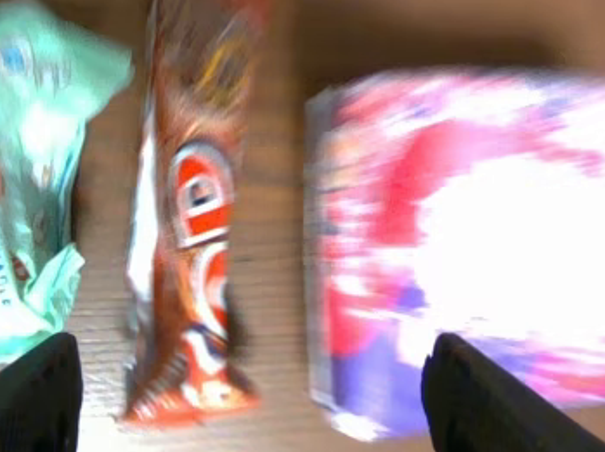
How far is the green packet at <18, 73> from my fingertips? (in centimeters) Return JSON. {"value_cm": 12.3}
